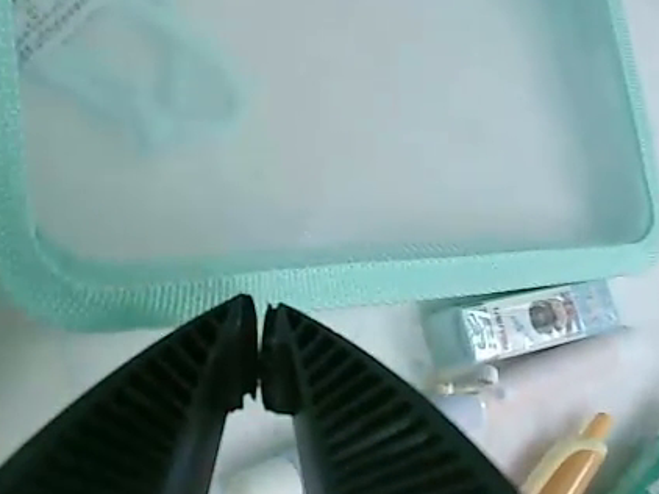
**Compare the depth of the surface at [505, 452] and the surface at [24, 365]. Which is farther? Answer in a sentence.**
It's the surface at [505, 452].

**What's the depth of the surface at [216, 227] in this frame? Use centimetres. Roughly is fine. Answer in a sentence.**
The depth is 17 centimeters.

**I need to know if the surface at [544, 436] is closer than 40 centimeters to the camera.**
yep

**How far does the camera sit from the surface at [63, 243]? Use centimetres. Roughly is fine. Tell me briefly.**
Close to 15 centimeters.

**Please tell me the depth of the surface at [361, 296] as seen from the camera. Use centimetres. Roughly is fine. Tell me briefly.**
Depth: 16 centimeters.

